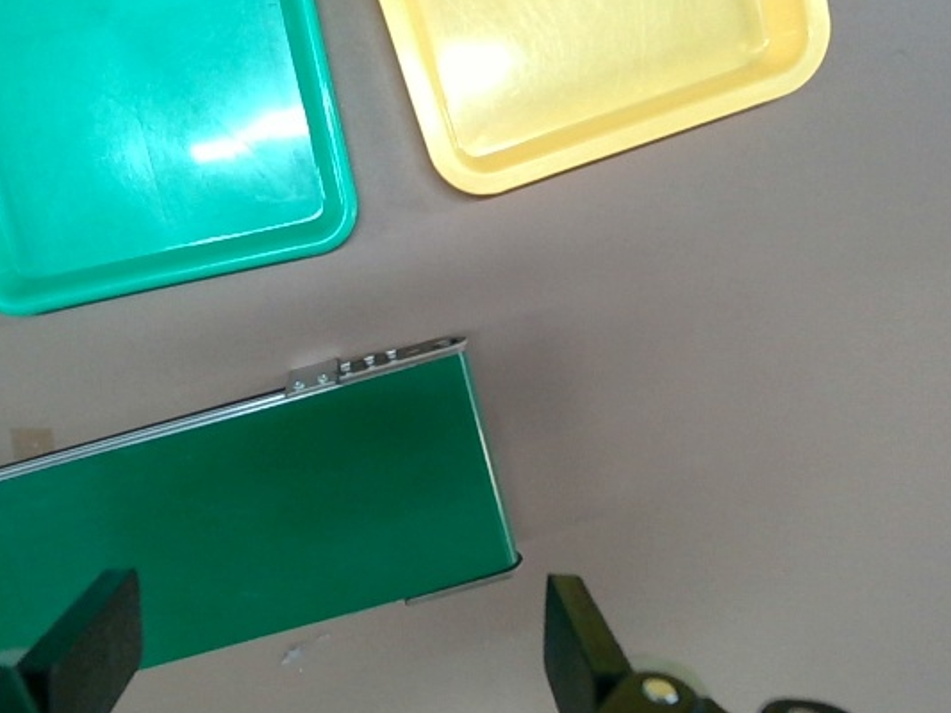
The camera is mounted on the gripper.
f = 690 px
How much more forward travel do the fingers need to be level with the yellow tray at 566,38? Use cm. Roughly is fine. approx. 31 cm
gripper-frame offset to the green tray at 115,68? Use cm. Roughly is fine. 17 cm left / 20 cm up / 30 cm forward
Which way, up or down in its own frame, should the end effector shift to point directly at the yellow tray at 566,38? up
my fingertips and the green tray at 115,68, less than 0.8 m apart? yes
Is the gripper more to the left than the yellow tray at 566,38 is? yes
